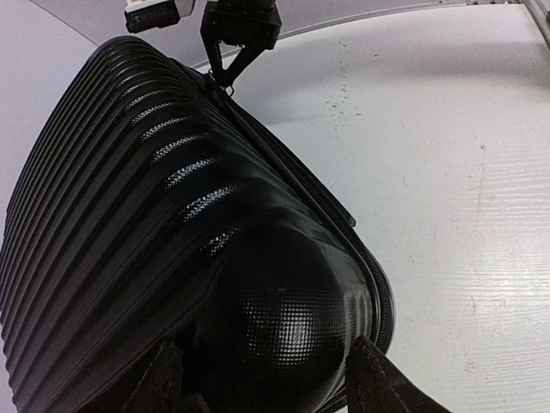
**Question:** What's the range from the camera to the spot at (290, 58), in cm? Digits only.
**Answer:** 40.5

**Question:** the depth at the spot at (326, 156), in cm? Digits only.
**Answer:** 32.9

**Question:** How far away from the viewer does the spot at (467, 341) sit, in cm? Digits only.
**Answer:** 20.2

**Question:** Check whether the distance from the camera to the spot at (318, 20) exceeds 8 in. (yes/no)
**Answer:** yes

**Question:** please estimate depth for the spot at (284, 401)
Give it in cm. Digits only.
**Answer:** 8.4

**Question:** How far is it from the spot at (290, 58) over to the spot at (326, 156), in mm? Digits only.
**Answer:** 184

